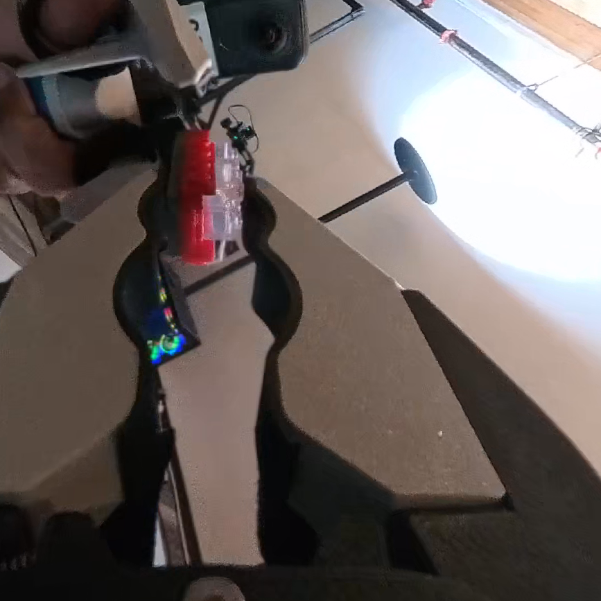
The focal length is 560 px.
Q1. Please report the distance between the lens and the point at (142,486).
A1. about 7.5 cm

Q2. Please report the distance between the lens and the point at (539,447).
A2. about 7.9 cm

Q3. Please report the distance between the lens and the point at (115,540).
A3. about 43.4 cm

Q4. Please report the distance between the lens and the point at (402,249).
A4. about 327.2 cm

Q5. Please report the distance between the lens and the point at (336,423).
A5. about 7.6 cm

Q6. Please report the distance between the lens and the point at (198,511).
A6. about 283.3 cm

